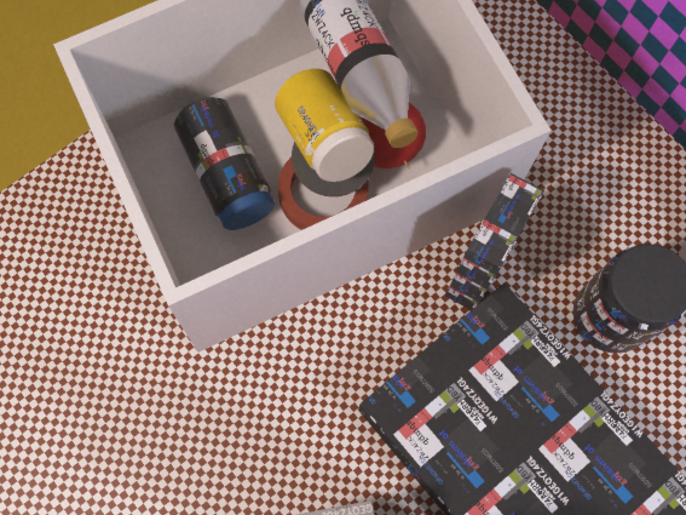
Comparing the bottle at (359,55) and the spot at pixel (185,97), the smaller distance from the camera belongs to the bottle at (359,55).
Between the jar at (633,298) and the spot at pixel (19,209), the one that lies farther from the camera is the spot at pixel (19,209).
The depth of the box at (530,452) is 100 cm.
The camera sees the spot at pixel (260,217) at a depth of 111 cm.
